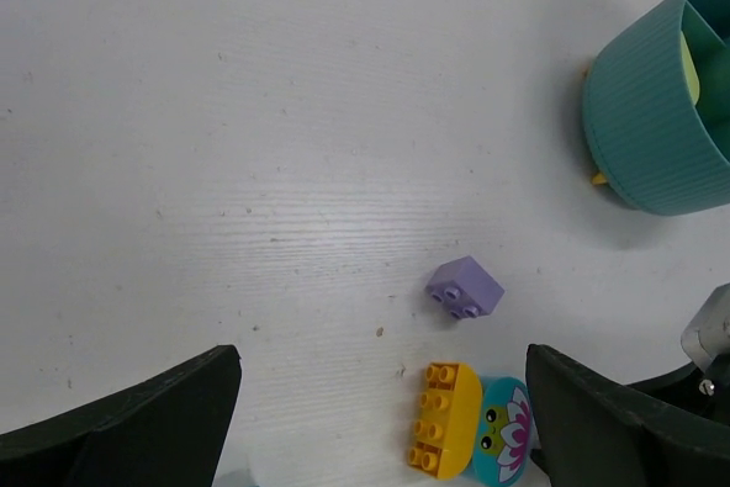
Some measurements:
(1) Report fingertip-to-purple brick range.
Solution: The purple brick is located 13.4 cm from the end effector's fingertips.
